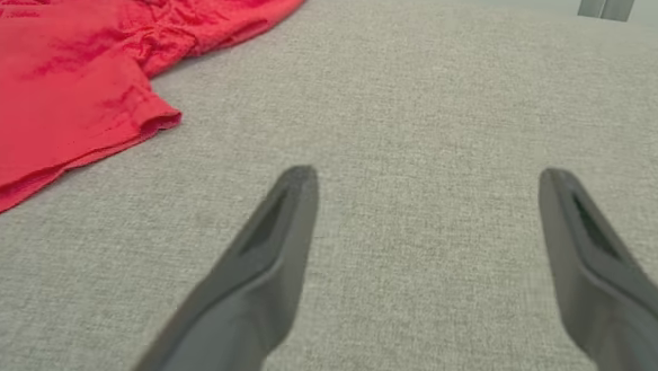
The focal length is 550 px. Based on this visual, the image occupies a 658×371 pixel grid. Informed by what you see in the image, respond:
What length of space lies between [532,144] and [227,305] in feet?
0.806

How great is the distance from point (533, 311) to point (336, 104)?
0.534ft

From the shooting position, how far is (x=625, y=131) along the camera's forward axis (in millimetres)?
297

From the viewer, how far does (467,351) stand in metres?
0.203

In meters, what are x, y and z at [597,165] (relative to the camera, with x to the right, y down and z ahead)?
(0.143, -0.011, 0.275)

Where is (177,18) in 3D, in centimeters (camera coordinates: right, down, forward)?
(-9.5, -10.7, 36.0)

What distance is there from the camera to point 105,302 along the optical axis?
222mm

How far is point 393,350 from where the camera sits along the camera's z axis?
20.5 cm

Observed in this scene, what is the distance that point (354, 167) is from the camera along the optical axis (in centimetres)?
27.4

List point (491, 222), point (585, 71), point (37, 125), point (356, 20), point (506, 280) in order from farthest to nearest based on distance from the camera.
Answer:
1. point (356, 20)
2. point (585, 71)
3. point (37, 125)
4. point (491, 222)
5. point (506, 280)

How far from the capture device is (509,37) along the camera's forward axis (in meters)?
0.396

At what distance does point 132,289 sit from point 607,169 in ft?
0.761

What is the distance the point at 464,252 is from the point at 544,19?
0.971 feet

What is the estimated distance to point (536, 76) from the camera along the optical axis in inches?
13.63

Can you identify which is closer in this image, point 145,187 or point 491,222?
point 491,222

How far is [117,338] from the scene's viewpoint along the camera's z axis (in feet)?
0.697

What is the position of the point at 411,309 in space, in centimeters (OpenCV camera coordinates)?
(3.3, 4.8, 21.5)

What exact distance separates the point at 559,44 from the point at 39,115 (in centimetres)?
34.0

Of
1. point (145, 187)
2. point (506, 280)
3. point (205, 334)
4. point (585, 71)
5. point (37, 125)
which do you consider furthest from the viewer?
point (585, 71)

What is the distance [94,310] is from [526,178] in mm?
199

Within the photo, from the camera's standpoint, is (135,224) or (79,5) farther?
(79,5)

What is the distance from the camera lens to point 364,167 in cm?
27.4

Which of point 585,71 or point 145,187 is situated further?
point 585,71
